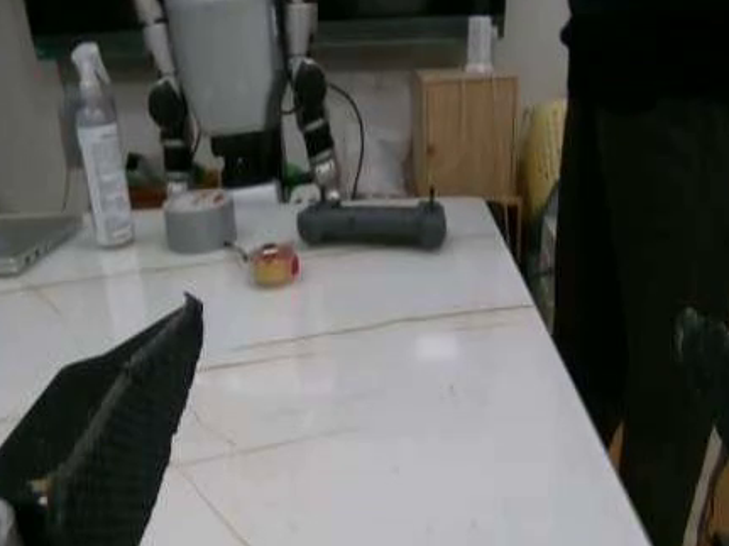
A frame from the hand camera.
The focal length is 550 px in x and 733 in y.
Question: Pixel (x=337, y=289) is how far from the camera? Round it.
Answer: Close to 67 cm.

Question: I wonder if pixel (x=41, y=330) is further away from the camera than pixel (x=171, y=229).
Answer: No.

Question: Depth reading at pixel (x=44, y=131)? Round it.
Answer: It's roughly 258 cm from the lens.

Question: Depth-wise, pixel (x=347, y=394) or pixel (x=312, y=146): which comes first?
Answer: It's pixel (x=347, y=394).

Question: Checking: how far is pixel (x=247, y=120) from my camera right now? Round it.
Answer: That's 102 cm.

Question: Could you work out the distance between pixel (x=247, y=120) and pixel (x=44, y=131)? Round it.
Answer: Roughly 203 cm.

